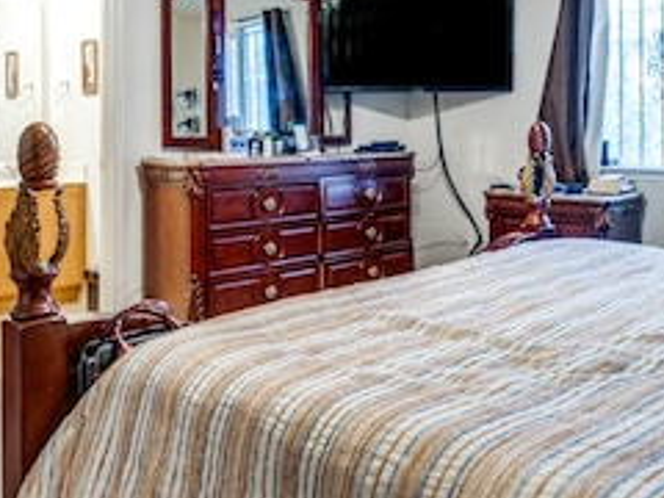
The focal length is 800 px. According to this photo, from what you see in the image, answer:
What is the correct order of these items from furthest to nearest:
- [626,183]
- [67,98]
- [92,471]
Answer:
[67,98]
[626,183]
[92,471]

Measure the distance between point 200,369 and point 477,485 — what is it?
619mm

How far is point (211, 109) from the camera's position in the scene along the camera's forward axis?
4.29 meters

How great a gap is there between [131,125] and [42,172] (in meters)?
2.45

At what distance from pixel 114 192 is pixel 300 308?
7.67 ft

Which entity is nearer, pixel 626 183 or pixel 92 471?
pixel 92 471

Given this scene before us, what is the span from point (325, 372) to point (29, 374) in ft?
2.15

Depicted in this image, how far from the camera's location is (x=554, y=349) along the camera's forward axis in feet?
5.43

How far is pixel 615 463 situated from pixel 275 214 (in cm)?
322

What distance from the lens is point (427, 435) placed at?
3.97 feet

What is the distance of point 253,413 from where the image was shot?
54.4 inches

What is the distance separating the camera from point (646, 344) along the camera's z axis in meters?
1.70

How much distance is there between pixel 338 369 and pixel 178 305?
8.62 ft

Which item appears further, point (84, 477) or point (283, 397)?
point (84, 477)

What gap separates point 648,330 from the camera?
1793mm

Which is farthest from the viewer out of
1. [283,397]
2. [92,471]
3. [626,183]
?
[626,183]

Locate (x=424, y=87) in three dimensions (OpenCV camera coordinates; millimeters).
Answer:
(569, -997, 4737)

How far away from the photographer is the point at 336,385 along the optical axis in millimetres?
1405

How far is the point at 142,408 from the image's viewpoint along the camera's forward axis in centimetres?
158

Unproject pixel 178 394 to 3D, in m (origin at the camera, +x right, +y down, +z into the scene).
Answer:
(-0.27, 0.25, 1.52)

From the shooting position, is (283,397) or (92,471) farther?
(92,471)

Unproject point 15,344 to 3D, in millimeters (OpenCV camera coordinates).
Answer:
(-635, 180, 1693)

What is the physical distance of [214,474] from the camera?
1.43 m
